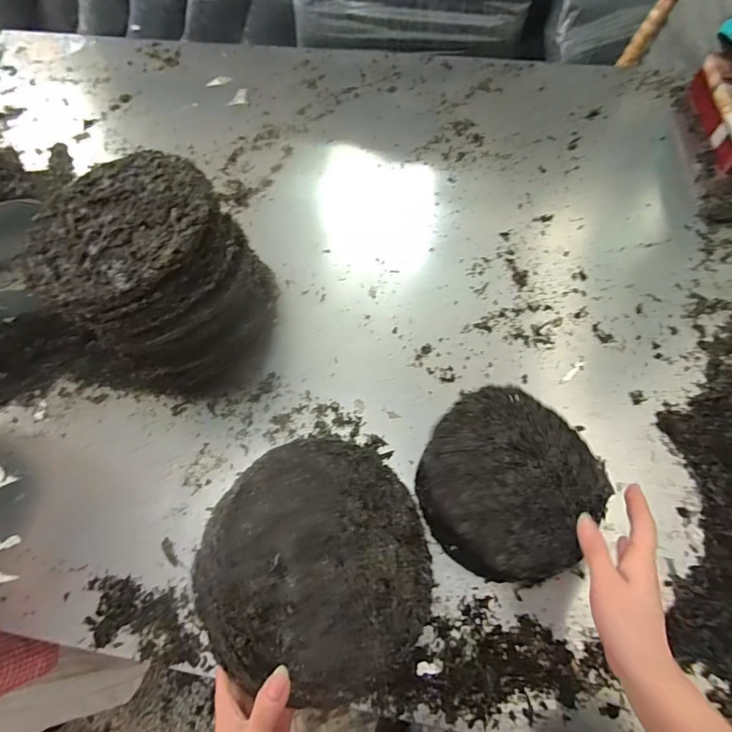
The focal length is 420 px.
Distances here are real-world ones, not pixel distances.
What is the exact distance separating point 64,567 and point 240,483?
1.004ft

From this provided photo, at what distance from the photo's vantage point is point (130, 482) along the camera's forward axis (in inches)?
20.88

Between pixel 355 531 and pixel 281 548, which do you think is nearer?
pixel 281 548

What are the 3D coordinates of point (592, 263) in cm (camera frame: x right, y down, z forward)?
(35.3, -16.0, 66.1)

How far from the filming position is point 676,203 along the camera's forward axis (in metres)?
0.72

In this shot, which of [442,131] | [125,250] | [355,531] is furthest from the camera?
[442,131]

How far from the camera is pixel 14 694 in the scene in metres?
0.69

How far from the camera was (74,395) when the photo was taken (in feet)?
1.92

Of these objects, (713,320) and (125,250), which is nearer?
(125,250)

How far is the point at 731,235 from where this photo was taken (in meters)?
0.67

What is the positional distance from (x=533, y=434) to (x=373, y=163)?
22.59 inches

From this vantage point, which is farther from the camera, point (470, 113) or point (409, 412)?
point (470, 113)

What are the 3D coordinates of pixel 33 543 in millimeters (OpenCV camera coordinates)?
(-396, 212, 505)

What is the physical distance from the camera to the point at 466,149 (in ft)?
2.60

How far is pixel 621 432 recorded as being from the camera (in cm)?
53.5

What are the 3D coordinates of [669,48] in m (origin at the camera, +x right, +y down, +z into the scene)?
(0.679, -0.711, 0.947)

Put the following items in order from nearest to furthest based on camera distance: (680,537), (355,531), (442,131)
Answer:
1. (355,531)
2. (680,537)
3. (442,131)

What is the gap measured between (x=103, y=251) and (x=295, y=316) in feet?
0.86

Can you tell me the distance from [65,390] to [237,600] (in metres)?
0.45

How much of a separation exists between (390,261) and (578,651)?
0.55 m

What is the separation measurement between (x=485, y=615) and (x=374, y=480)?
0.19 meters

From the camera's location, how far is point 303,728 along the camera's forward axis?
0.47m

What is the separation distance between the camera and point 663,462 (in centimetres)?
51.5
